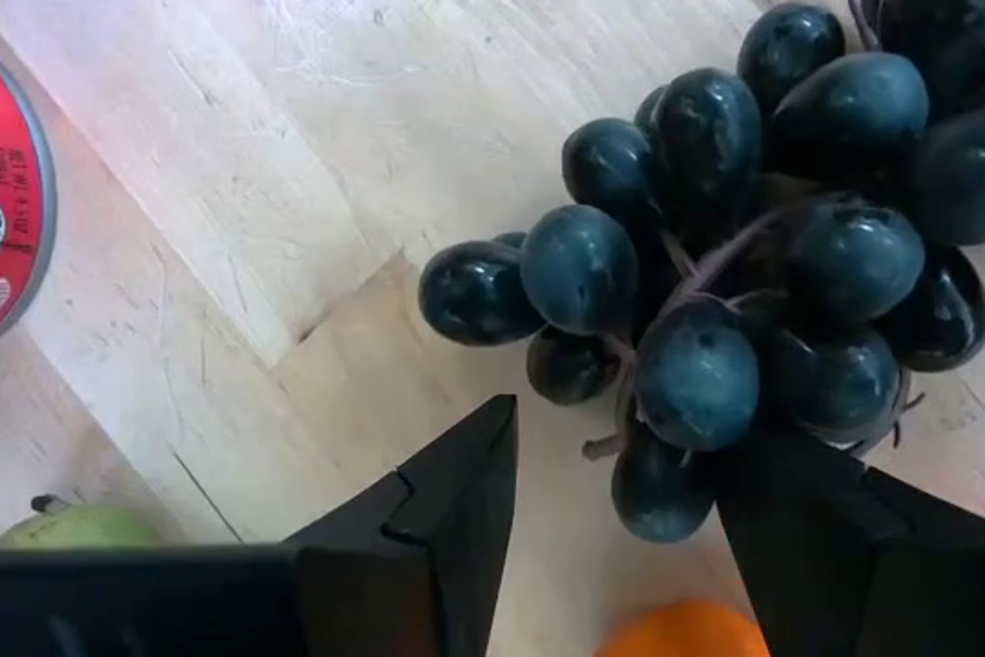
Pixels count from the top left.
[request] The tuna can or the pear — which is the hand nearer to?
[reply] The pear.
